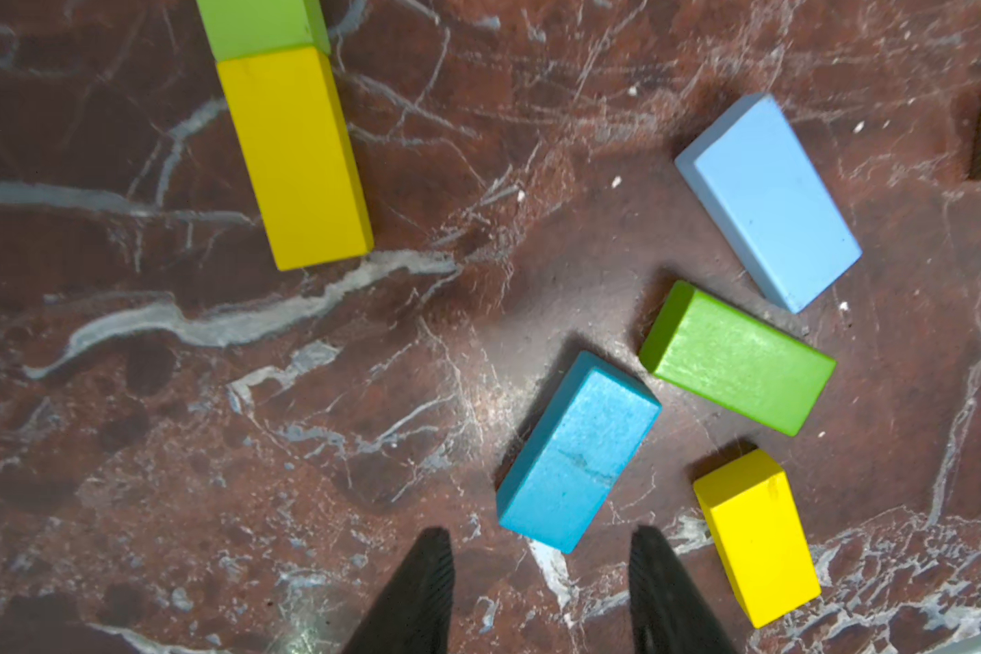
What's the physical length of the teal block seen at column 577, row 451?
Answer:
6.2 cm.
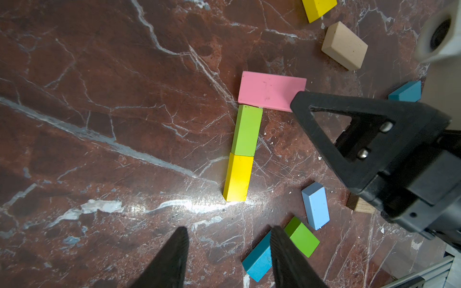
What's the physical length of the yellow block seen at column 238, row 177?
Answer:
4.9 cm.
